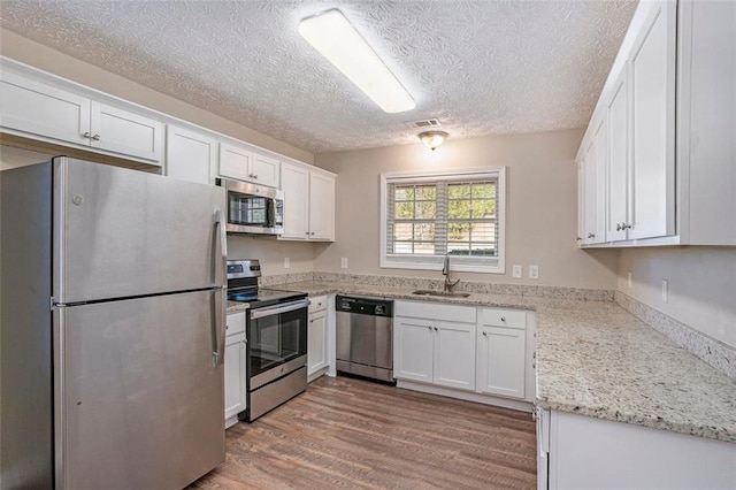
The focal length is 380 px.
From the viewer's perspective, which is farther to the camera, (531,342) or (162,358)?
(531,342)

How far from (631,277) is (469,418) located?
5.28 ft

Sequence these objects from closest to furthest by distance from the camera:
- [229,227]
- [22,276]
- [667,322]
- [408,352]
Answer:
1. [22,276]
2. [667,322]
3. [229,227]
4. [408,352]

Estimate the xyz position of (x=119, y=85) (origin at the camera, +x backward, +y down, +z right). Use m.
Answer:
(-2.50, -1.05, -1.64)

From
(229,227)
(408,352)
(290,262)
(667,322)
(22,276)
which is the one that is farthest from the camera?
(290,262)

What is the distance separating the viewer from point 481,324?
3232 mm

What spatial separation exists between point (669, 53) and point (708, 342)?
1154 mm

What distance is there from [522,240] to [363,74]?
2.25m

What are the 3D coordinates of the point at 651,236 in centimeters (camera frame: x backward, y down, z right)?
(-121, -3, 90)

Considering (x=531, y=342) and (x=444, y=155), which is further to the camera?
(x=444, y=155)

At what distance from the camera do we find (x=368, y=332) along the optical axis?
3.69 meters

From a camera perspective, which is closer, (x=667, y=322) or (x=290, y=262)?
(x=667, y=322)

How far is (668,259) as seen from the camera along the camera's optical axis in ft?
6.64

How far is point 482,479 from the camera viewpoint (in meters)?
2.19

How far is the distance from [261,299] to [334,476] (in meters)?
1.35

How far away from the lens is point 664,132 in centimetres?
110

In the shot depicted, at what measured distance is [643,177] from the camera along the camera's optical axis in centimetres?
129

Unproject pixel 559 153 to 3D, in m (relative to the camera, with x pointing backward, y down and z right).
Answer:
(-3.46, -0.84, 1.75)

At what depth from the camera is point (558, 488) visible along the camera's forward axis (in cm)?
123

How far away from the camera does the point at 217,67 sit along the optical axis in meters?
2.32

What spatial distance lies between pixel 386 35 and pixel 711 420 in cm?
199

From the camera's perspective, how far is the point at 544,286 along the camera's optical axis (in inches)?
138

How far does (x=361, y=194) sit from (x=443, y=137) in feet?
3.80
